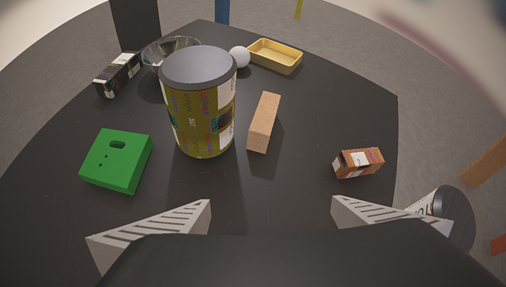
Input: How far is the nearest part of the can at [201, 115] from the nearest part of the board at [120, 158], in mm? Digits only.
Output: 31
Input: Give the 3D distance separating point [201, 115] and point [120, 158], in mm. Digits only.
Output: 120
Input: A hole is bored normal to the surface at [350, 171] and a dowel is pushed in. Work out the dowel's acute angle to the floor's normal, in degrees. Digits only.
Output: 90
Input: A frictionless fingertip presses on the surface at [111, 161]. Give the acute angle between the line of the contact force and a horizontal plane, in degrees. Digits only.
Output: 90
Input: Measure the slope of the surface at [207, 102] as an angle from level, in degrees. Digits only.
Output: 90
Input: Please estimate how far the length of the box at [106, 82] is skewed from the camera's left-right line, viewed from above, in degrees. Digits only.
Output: 77
